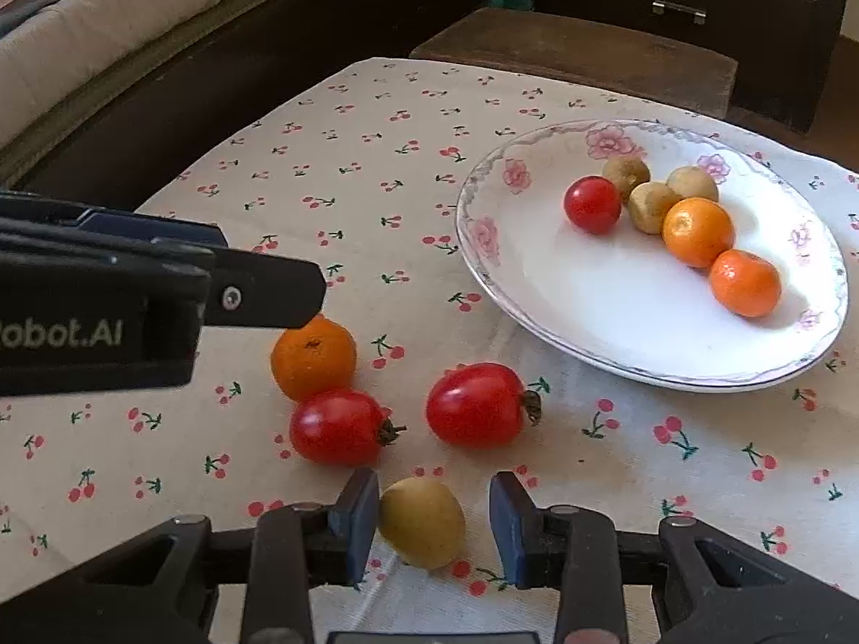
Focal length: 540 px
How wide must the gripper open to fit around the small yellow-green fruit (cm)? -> 2.2 centimetres
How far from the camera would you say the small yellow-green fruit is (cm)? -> 13.3 centimetres
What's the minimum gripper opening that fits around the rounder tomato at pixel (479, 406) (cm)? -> 3.5 centimetres
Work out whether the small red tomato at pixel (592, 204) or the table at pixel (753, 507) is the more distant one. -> The small red tomato
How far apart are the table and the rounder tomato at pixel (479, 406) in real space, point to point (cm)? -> 11.1 centimetres
